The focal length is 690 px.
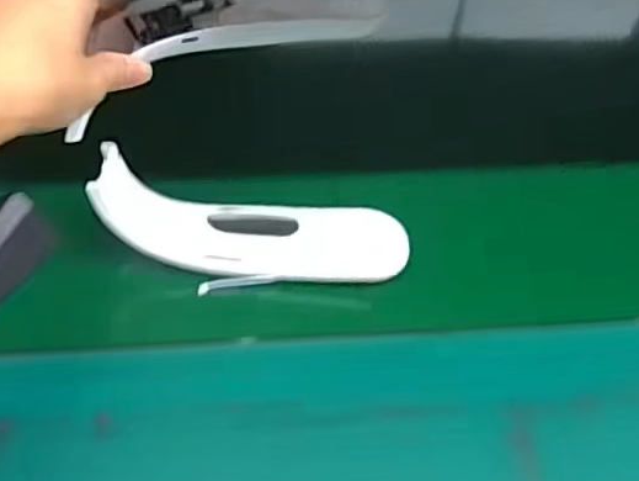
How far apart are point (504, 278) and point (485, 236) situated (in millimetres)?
62

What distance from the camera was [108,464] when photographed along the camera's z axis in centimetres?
52.7

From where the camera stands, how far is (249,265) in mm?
434

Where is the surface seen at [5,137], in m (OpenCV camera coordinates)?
(-0.119, -0.038, 0.245)

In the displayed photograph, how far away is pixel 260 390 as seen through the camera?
57.8 centimetres

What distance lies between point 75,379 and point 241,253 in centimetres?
19.6

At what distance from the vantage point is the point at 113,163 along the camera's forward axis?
0.40 m

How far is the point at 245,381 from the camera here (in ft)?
1.89

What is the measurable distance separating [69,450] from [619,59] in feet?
2.44

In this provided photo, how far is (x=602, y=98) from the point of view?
89.1cm

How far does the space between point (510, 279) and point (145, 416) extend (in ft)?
2.03

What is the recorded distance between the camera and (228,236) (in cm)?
43.3

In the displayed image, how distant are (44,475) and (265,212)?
0.835 ft

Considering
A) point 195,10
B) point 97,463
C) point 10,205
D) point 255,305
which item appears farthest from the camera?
point 255,305

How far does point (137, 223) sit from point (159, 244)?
0.02m

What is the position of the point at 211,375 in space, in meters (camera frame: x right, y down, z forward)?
(-0.090, 0.107, 0.572)

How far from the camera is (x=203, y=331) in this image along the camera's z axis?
1.866 feet

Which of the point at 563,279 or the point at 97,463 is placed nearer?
the point at 97,463

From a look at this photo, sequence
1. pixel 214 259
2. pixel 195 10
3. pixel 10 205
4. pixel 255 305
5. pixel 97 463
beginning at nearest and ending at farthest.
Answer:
pixel 10 205 → pixel 195 10 → pixel 214 259 → pixel 97 463 → pixel 255 305

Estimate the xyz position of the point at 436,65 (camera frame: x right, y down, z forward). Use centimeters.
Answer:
(16.9, -25.9, 102.0)

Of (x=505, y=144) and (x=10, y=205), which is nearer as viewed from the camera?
(x=10, y=205)

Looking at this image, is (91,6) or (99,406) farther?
(99,406)

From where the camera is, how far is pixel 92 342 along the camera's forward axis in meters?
0.54
